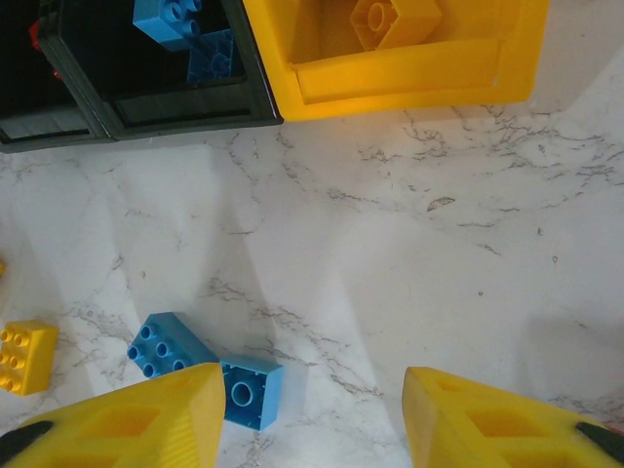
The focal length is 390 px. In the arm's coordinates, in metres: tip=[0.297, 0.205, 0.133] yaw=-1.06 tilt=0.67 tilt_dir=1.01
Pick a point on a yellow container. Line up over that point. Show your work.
Yellow container: pixel (410, 83)
Where the gripper would land: (396, 336)
Gap right in the image ~ 0.018 m
Gap up in the image ~ 0.120 m
Image right, in the arm's axes = (cos(yaw), sin(yaw)) = (cos(-1.06), sin(-1.06)) = (0.489, -0.872)
Image up, in the arm's axes = (-sin(yaw), cos(yaw)) = (0.872, 0.489)
Move = gap right * image right + gap up * image up = 0.018 * (0.489, -0.872) + 0.120 * (0.872, 0.489) = (0.113, 0.043) m
Goal = tip + move = (0.297, 0.205) + (0.113, 0.043) = (0.410, 0.248) m
Distance to move = sqrt(0.113**2 + 0.043**2) = 0.121 m
Lined up already (within 0.02 m)? 0.121 >= 0.02, so no
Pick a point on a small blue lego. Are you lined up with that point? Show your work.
Small blue lego: pixel (251, 392)
Where the gripper would land: (396, 336)
Gap right in the image ~ -0.074 m
Gap up in the image ~ -0.030 m
Image right, in the arm's axes = (cos(yaw), sin(yaw)) = (cos(-1.06), sin(-1.06)) = (0.489, -0.872)
Image up, in the arm's axes = (-sin(yaw), cos(yaw)) = (0.872, 0.489)
Move = gap right * image right + gap up * image up = -0.074 * (0.489, -0.872) + (-0.030) * (0.872, 0.489) = (-0.062, 0.050) m
Goal = tip + move = (0.297, 0.205) + (-0.062, 0.050) = (0.235, 0.255) m
Distance to move = sqrt((-0.062)**2 + 0.050**2) = 0.080 m
Lined up (within 0.02 m)? 0.080 >= 0.02, so no
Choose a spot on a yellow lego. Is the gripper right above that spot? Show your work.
Yellow lego: pixel (391, 19)
Where the gripper would land: (396, 336)
Gap right in the image ~ 0.008 m
Gap up in the image ~ 0.163 m
Image right, in the arm's axes = (cos(yaw), sin(yaw)) = (cos(-1.06), sin(-1.06)) = (0.489, -0.872)
Image up, in the arm's axes = (-sin(yaw), cos(yaw)) = (0.872, 0.489)
Move = gap right * image right + gap up * image up = 0.008 * (0.489, -0.872) + 0.163 * (0.872, 0.489) = (0.146, 0.073) m
Goal = tip + move = (0.297, 0.205) + (0.146, 0.073) = (0.443, 0.278) m
Distance to move = sqrt(0.146**2 + 0.073**2) = 0.163 m
Lined up (within 0.02 m)? 0.163 >= 0.02, so no
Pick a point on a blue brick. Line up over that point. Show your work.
Blue brick: pixel (170, 344)
Where the gripper would land: (396, 336)
Gap right in the image ~ -0.129 m
Gap up in the image ~ -0.008 m
Image right, in the arm's axes = (cos(yaw), sin(yaw)) = (cos(-1.06), sin(-1.06)) = (0.489, -0.872)
Image up, in the arm's axes = (-sin(yaw), cos(yaw)) = (0.872, 0.489)
Move = gap right * image right + gap up * image up = -0.129 * (0.489, -0.872) + (-0.008) * (0.872, 0.489) = (-0.070, 0.109) m
Goal = tip + move = (0.297, 0.205) + (-0.070, 0.109) = (0.227, 0.314) m
Distance to move = sqrt((-0.070)**2 + 0.109**2) = 0.130 m
Lined up already (within 0.02 m)? 0.130 >= 0.02, so no
